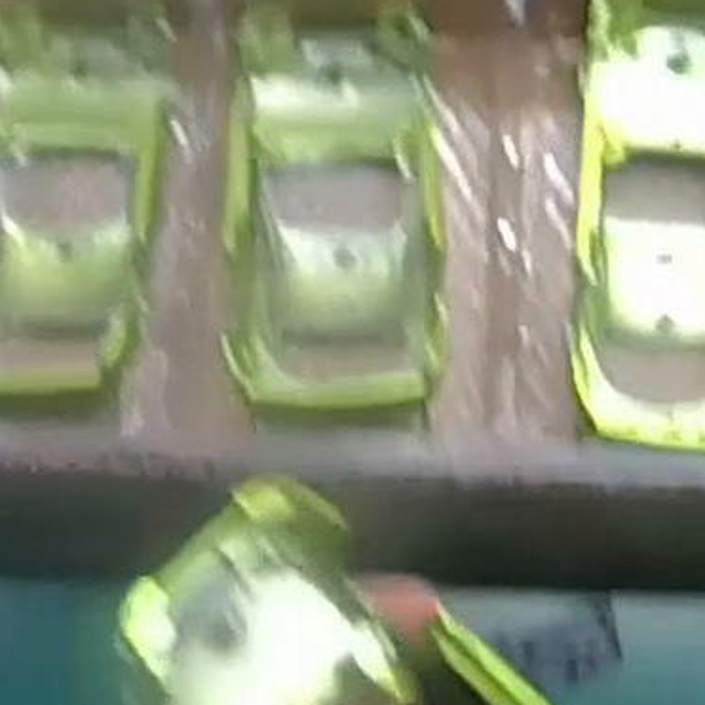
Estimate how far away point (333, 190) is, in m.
0.359
